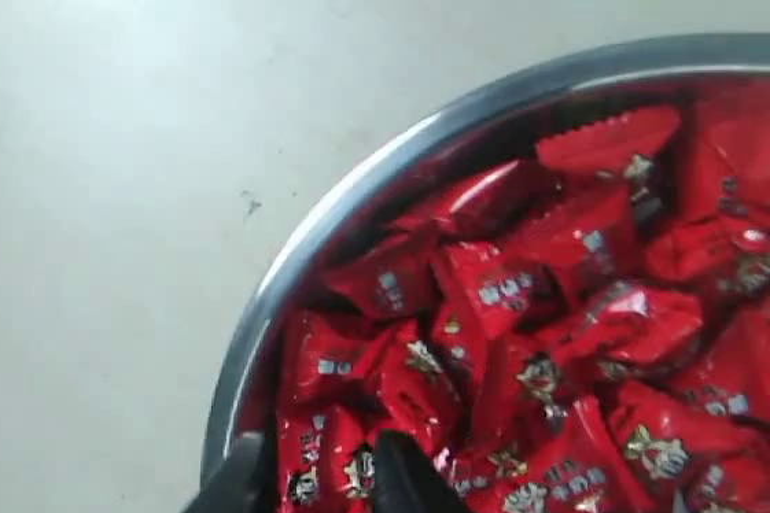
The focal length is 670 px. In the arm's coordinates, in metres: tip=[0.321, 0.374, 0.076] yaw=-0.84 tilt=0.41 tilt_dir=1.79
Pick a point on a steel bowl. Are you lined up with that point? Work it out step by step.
Steel bowl: at (345, 192)
Where the gripper would land: (400, 394)
Gap right in the picture ≈ -0.015 m
Gap up in the picture ≈ 0.050 m
Picture right, in the arm's axes = (cos(yaw), sin(yaw)) = (cos(-0.84), sin(-0.84)) = (0.667, -0.745)
Picture up, in the arm's axes = (-sin(yaw), cos(yaw)) = (0.745, 0.667)
Move = gap right · picture right + gap up · picture up = -0.015 · (0.667, -0.745) + 0.050 · (0.745, 0.667) = (0.027, 0.045) m
Goal = tip + move = (0.321, 0.374) + (0.027, 0.045) = (0.348, 0.419) m
Distance to move = √(0.027² + 0.045²) = 0.052 m
Lined up (within 0.02 m)? 0.052 ≥ 0.02, so no
